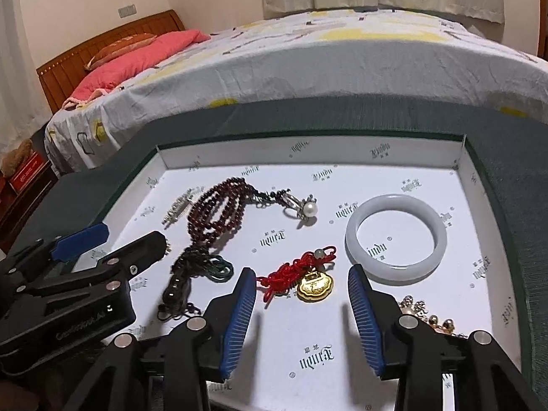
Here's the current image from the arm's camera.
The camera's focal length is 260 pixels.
Is the width of the gold lock greater than 0.05 m?
(A) No (B) Yes
(A)

Vertically in the frame, which direction is the gold lock from the white-lined tray at pixel (320, 370): down or up?
(A) up (B) down
(A)

